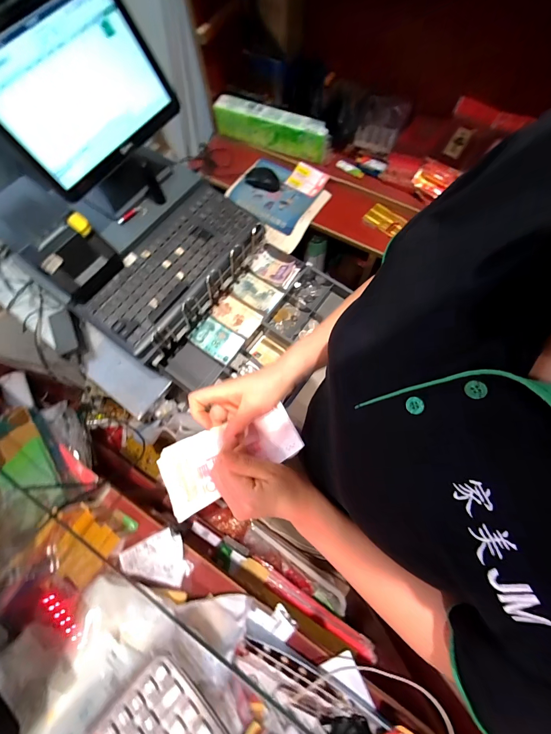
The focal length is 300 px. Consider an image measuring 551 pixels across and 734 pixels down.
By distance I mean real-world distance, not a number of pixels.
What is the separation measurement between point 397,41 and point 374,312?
1.167 m

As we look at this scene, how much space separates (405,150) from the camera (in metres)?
0.738

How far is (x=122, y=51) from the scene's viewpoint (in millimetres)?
517

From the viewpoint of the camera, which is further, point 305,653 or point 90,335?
point 90,335

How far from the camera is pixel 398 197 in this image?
0.747 meters

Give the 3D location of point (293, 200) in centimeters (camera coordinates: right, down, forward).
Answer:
(4.9, -43.8, 78.1)

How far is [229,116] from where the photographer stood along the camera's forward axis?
0.801 m

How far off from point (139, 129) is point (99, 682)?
901mm

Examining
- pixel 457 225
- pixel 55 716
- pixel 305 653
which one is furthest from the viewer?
pixel 305 653

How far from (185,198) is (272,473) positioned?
24.40 inches

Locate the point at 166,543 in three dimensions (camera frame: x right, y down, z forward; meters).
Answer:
(-0.203, 0.330, 0.554)

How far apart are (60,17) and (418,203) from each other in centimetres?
74.2

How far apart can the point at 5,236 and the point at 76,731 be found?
2.463 ft

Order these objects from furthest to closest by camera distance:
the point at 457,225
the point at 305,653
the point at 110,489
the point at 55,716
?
the point at 110,489, the point at 305,653, the point at 55,716, the point at 457,225

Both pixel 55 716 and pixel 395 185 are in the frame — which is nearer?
pixel 55 716

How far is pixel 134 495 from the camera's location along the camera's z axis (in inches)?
29.71

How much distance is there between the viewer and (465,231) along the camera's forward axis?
228 mm

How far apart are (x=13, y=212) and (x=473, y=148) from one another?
3.174 ft

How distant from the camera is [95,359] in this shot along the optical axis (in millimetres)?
702

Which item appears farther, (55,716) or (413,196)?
(413,196)

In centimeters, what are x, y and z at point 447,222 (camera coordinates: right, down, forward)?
(13.7, -11.5, 23.7)

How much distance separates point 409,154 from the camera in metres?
0.739

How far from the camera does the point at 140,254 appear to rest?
59.7 cm
